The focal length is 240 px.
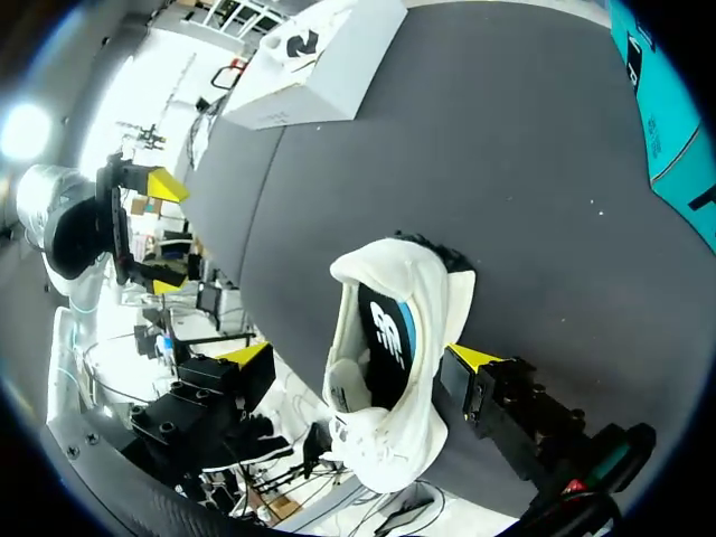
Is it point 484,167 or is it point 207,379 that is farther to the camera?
point 484,167

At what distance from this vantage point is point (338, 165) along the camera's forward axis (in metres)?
0.307

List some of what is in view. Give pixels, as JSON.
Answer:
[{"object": "shoebox", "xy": [671, 123]}]

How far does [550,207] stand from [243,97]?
634 millimetres

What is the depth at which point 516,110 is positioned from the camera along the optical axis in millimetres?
166

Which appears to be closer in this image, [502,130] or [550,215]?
[550,215]

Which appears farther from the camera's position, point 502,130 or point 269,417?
point 269,417

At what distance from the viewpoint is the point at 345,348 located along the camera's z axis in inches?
6.55

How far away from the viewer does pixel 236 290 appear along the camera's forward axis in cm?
166.3

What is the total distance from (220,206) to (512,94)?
0.704 metres

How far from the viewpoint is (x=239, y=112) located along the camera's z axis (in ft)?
1.217

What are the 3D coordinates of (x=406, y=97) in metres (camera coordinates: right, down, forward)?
(0.059, -0.211, 0.245)

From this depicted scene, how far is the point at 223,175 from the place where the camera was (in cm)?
61.0

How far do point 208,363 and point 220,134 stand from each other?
971 millimetres

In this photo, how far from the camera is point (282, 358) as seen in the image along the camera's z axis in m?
0.366

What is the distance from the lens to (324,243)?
31.4 cm

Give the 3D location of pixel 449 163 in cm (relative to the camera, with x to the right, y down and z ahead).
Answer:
(9.1, -10.2, 21.5)

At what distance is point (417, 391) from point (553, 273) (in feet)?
0.492
